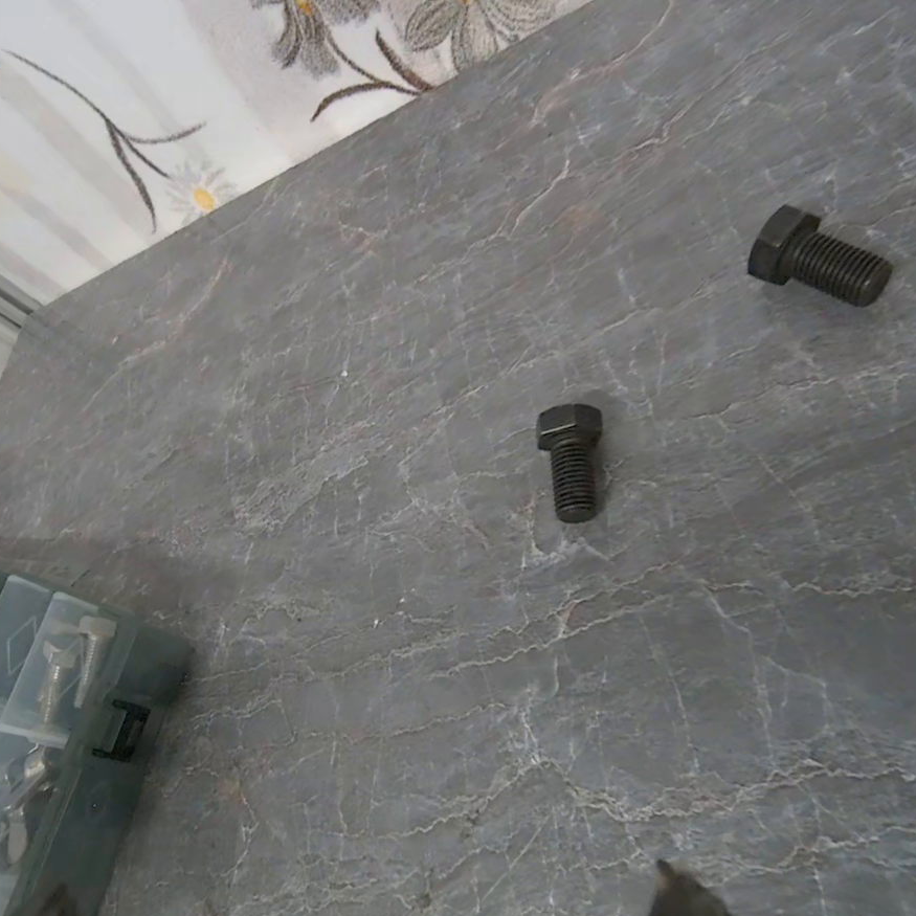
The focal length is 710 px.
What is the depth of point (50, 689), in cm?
39.2
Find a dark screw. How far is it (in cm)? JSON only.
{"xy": [849, 271], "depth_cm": 23.6}
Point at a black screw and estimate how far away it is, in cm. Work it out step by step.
Pixel: (570, 424)
Edge pixels: (570, 403), (570, 522)
Span in the image = 522 − 403 = 119 px
True span ≈ 4.2 cm
Depth = focal length × true span / span in the image = 710 × 4.2 / 119 = 25.1 cm
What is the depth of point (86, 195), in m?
0.654
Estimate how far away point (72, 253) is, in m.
0.726
